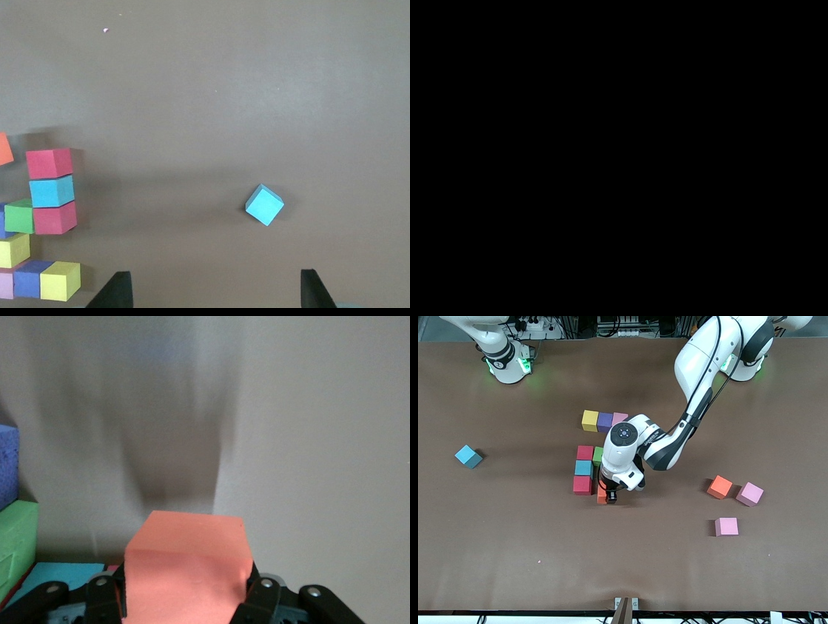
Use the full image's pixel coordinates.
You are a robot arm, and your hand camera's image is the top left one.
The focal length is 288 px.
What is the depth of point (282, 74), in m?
0.624
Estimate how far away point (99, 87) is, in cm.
63.7
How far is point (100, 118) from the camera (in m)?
0.647
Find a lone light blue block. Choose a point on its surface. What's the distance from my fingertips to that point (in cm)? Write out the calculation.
Where the fingertips would meet: at (217, 273), depth ≈ 16.4 cm
Lone light blue block: at (264, 204), depth ≈ 60.8 cm
Ahead = object depth - fingertip depth = 60.8 - 16.4 = 44.4 cm
Right of the fingertips ≈ 7.0 cm
Down from the fingertips ≈ 1.4 cm
Total distance = √(ahead² + right² + down²) = √(44.4² + 7.0² + 1.4²) = 45.0 cm
